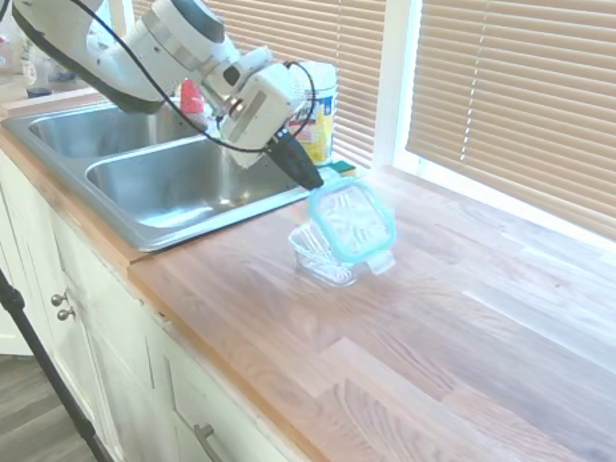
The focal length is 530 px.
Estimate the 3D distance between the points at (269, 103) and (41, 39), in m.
0.30
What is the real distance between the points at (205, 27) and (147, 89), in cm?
11.2
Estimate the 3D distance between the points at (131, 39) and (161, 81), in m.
0.07
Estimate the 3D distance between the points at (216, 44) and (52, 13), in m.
0.24
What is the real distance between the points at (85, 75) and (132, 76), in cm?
7.5
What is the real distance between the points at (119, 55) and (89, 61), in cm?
8.5
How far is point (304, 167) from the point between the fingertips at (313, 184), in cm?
3.2
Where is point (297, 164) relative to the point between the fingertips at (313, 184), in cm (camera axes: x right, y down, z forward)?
-2.4, -2.8, -1.9
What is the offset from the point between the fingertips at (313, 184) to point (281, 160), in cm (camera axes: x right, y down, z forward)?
-4.8, -3.6, 0.0
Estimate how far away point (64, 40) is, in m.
0.55
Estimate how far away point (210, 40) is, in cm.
69.6
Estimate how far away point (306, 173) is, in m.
0.79
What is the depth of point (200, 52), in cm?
69.6
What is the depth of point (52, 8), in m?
0.50
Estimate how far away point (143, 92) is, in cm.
70.1
